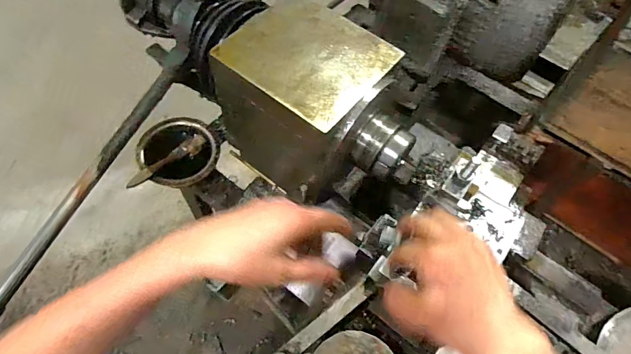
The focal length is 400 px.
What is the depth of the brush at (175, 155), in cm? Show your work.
Edge pixels: (126, 188), (204, 137)
Actual span parallel to the image plane ≈ 15.4 cm
Span in the image = √((204 - 126)² + (188 - 137)²) = 93 px
Depth = focal length × actual span / span in the image = 400 × 15.4 / 93 = 66.2 cm
